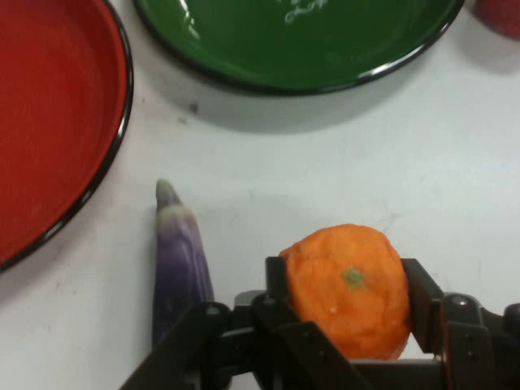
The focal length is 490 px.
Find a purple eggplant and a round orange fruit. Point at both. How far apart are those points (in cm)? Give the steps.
Purple eggplant: pixel (177, 260), depth ≈ 23.1 cm
Round orange fruit: pixel (348, 288), depth ≈ 15.5 cm
Offset across the image ≈ 6.7 cm
Depth offset = 23.1 − 15.5 = 7.6 cm
Straight-line distance = √(offset across the image² + depth offset²) = √(6.7² + 7.6²) = 10.1 cm
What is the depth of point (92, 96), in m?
0.297
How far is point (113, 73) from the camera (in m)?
0.278
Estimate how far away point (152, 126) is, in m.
0.302
